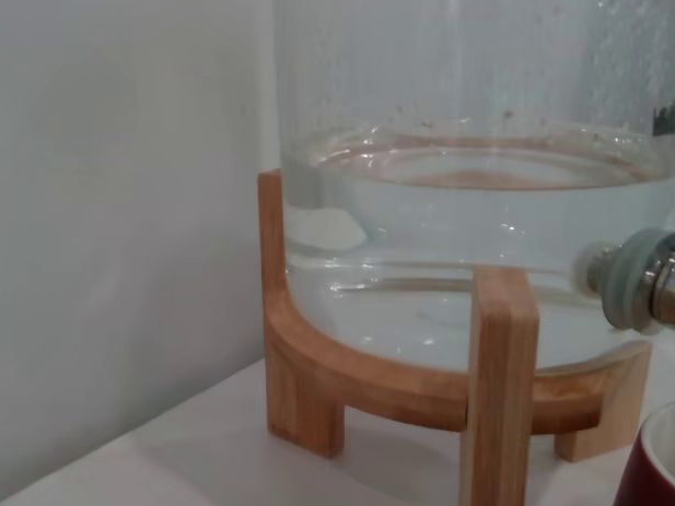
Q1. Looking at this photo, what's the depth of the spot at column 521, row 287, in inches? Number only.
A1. 6.8

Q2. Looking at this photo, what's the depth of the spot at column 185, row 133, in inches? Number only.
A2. 13.9

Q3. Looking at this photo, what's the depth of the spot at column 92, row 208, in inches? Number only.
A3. 12.6

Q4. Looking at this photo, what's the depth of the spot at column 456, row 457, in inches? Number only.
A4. 13.2

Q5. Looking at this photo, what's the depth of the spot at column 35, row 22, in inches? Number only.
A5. 11.0

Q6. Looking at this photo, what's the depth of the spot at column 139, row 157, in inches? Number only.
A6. 13.2

